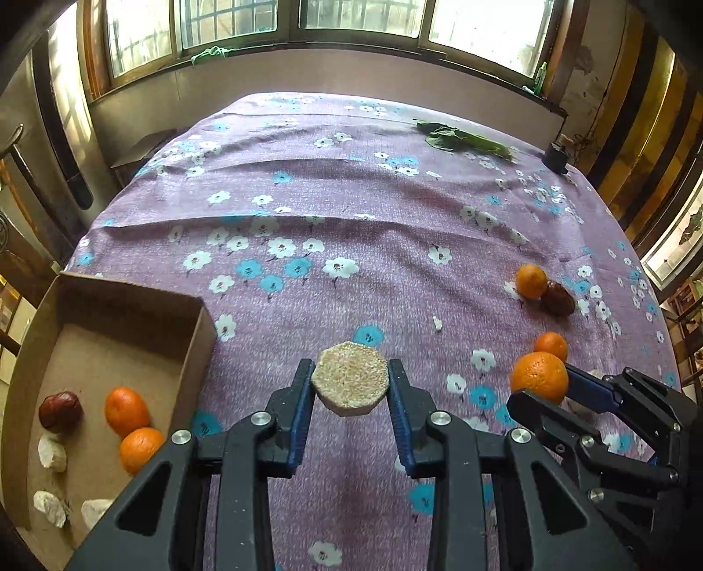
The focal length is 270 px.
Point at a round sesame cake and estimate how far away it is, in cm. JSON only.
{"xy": [350, 379], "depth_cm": 10.6}
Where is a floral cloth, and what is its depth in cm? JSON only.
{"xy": [334, 185], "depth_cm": 28.5}
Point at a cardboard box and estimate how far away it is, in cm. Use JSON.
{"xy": [200, 327], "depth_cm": 14.5}
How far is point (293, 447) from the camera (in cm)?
7.1
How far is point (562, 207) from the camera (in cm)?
32.7
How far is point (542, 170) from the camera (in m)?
0.416
